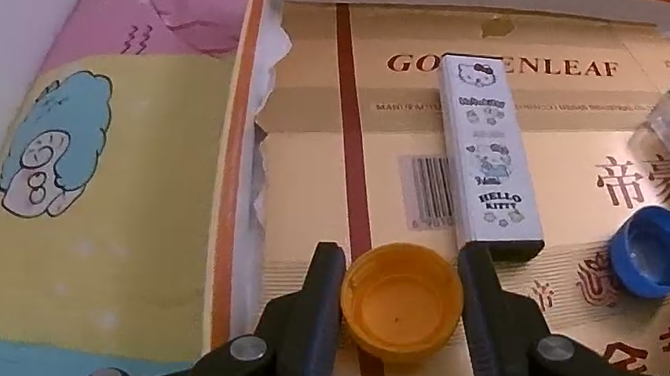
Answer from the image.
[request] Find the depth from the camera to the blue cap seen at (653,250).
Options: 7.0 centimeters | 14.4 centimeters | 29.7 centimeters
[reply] 14.4 centimeters
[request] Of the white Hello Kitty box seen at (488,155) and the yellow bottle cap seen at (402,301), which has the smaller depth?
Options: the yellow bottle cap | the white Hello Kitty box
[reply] the yellow bottle cap
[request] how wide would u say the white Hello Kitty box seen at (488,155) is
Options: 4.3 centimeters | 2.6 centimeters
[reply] 2.6 centimeters
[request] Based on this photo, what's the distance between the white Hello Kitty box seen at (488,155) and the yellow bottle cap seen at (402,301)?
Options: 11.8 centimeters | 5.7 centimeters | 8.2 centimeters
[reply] 5.7 centimeters
